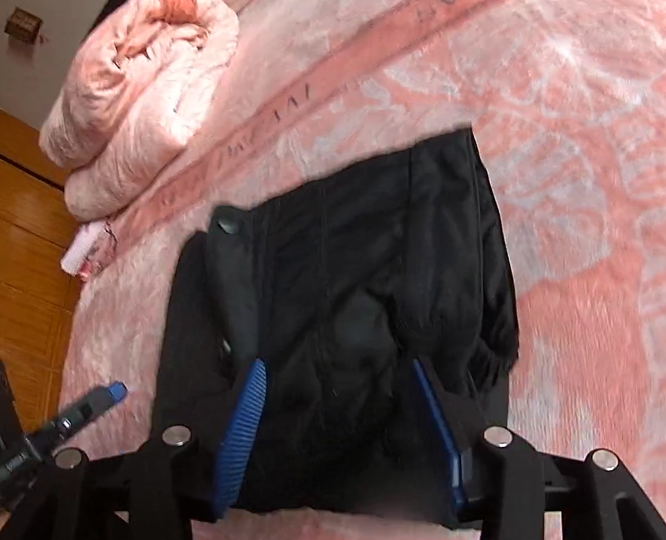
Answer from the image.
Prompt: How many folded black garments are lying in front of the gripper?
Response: There is one folded black garment.

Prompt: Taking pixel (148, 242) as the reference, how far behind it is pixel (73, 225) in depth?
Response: 55.0 inches

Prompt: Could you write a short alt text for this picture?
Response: A robotic gripper is poised over a folded dark garment on a patterned bedspread.

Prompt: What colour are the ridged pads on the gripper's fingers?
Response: The ridged pads are blue.

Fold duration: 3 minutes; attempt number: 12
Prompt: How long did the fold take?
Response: 3 minutes

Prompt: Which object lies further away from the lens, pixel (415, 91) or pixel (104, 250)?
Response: Pixel (104, 250)

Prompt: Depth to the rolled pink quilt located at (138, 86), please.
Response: 28.3 inches

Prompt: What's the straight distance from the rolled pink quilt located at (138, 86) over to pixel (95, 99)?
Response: 4.4 inches

